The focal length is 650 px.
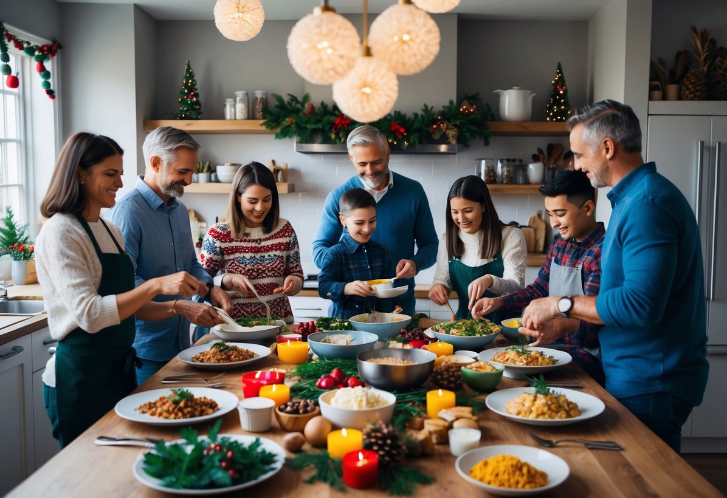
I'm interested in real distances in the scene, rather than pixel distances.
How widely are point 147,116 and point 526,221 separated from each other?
3.14m

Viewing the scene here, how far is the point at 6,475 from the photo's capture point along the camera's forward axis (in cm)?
309

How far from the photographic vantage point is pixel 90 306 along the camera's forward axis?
75.5 inches

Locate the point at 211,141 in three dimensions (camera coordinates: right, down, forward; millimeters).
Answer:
(-1261, -893, 5420)

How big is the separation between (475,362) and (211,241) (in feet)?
4.86

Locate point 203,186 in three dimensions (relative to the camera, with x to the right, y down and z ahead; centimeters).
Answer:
(-122, -48, 501)

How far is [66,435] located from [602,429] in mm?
1629

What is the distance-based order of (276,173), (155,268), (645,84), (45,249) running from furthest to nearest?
1. (276,173)
2. (645,84)
3. (155,268)
4. (45,249)

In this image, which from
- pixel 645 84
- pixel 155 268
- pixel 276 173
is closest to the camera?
pixel 155 268

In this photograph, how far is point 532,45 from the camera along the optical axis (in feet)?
17.4

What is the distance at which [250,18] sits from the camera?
8.23 feet

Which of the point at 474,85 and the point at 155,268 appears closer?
the point at 155,268

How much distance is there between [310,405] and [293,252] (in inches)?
59.6

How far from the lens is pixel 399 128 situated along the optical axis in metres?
4.76

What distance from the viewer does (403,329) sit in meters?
2.56

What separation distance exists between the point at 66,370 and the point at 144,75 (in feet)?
11.5

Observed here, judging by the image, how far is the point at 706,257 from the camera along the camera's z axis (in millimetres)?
4282

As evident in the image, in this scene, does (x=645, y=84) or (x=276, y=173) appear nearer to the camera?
(x=645, y=84)

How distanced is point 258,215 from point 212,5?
2519 millimetres

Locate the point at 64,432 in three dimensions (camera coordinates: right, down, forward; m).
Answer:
(-0.96, 0.59, 2.10)

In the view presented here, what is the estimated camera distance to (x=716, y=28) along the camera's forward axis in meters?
4.81

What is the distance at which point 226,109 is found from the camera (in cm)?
512

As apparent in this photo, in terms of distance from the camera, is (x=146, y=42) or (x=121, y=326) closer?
(x=121, y=326)
